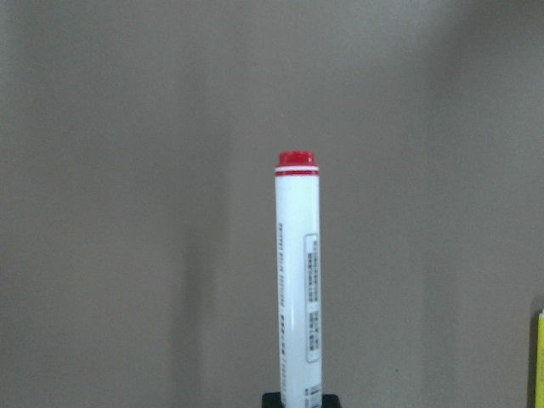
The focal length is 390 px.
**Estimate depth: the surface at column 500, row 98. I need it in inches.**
9.8 in, roughly.

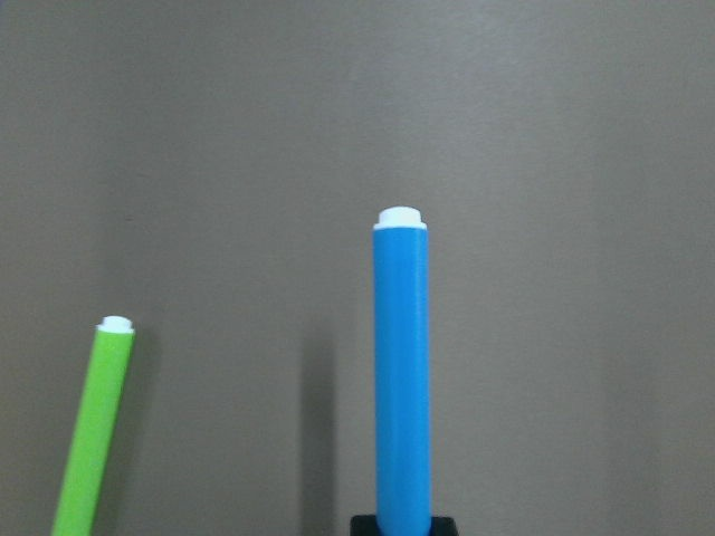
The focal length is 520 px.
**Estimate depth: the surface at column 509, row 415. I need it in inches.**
9.7 in, roughly.

